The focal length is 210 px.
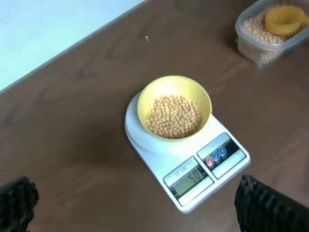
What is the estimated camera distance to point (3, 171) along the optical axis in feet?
1.306

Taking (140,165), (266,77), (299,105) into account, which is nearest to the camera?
(140,165)

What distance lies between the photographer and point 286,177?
0.363 m

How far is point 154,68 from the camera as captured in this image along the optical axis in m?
0.488

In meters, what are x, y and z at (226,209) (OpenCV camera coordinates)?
(0.115, 0.151, 0.345)

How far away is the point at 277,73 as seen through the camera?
0.459 m

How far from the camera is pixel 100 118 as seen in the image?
0.437 meters

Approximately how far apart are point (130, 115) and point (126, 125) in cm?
2.2

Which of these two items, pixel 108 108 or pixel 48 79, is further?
pixel 48 79

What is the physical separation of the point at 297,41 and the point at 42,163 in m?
0.543

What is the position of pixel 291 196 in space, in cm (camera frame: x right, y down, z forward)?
(21.7, 12.9, 34.8)

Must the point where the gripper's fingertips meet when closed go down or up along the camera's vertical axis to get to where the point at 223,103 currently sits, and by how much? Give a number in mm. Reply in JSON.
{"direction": "up", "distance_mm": 59}

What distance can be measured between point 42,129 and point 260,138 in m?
0.437

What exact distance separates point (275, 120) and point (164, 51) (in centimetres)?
28.1

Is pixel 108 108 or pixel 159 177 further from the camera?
pixel 108 108

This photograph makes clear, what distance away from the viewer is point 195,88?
1.199ft

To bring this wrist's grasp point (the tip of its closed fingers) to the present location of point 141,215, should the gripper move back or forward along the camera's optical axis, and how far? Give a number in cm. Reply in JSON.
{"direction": "forward", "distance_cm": 25.3}

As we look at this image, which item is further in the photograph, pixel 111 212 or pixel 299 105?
pixel 299 105

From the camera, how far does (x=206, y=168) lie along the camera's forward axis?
0.358m

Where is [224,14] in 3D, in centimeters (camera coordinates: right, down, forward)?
(18.1, -26.2, 55.3)

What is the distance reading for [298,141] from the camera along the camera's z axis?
38.9 centimetres

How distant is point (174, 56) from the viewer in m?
0.500

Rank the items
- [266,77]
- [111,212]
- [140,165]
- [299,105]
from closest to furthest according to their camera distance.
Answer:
[111,212] < [140,165] < [299,105] < [266,77]

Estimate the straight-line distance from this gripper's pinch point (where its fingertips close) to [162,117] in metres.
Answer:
0.283

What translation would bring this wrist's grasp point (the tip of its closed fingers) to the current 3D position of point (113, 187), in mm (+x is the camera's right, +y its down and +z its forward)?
(-67, 94, 277)

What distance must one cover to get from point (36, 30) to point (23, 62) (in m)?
0.087

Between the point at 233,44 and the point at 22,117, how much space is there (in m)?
0.518
